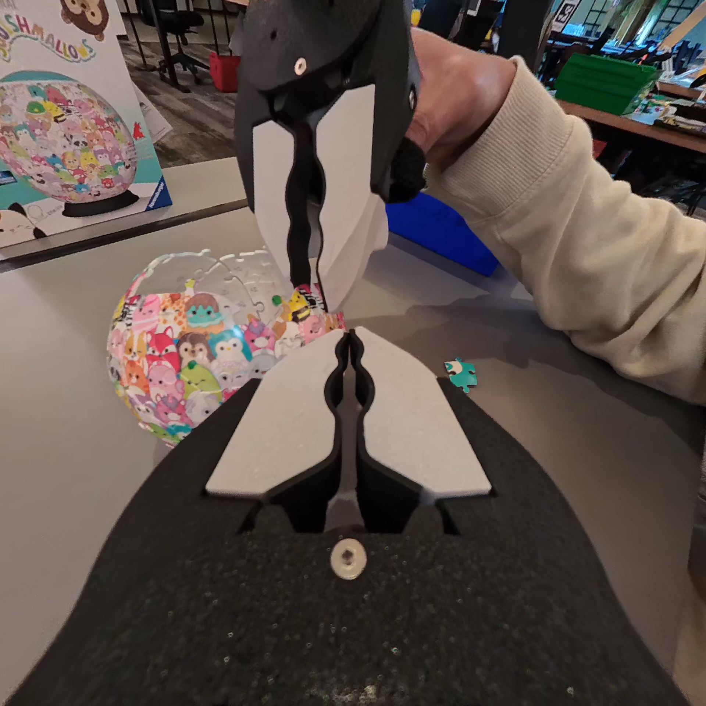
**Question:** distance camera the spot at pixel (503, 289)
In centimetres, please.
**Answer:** 38.0 cm.

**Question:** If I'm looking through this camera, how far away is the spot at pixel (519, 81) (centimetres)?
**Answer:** 17.3 cm.

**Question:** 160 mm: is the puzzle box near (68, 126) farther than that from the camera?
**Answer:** Yes.

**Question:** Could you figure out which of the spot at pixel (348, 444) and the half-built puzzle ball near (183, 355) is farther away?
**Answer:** The spot at pixel (348, 444).

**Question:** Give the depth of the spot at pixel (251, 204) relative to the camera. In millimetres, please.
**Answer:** 151 mm.

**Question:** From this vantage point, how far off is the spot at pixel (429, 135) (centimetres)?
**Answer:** 15.9 cm.

